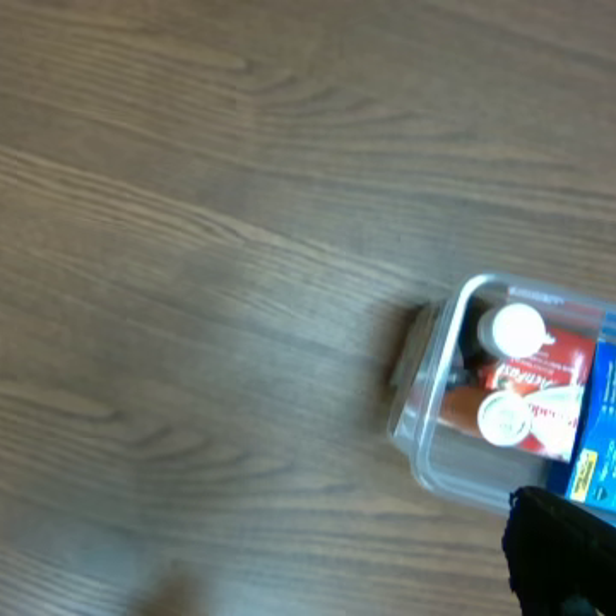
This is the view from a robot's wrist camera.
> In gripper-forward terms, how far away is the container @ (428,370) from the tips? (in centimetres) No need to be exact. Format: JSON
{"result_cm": 22}
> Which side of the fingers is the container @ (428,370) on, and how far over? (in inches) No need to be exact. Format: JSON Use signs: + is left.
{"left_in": -5}
